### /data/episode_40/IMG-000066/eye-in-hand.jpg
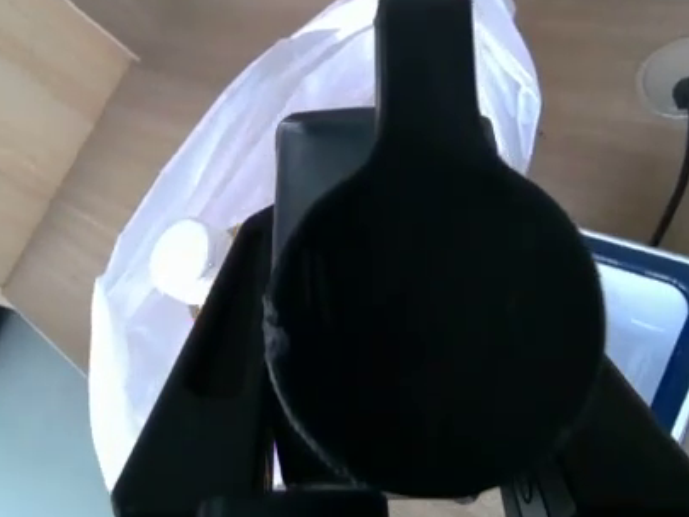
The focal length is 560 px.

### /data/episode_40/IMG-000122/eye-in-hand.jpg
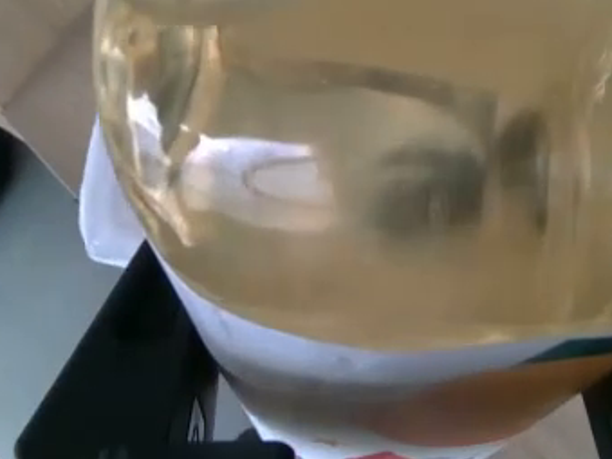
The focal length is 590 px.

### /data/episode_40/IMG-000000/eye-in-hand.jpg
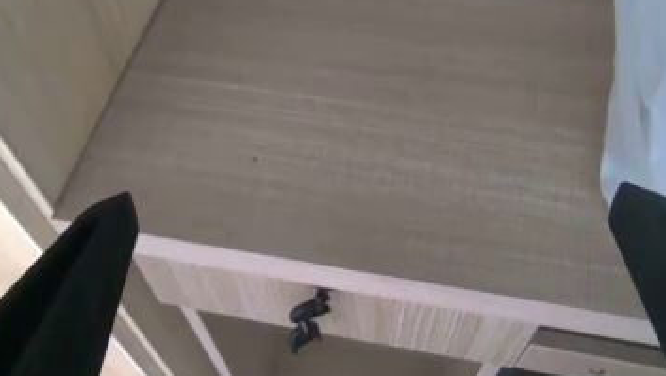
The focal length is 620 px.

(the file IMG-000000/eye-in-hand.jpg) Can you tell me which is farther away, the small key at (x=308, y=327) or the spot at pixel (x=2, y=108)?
small key at (x=308, y=327)
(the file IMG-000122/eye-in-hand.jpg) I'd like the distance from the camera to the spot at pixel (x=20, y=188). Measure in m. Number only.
1.921
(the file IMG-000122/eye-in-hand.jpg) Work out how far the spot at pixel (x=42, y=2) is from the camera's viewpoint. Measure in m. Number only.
0.705
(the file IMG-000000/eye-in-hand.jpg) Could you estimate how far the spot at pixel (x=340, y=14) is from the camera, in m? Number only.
0.487
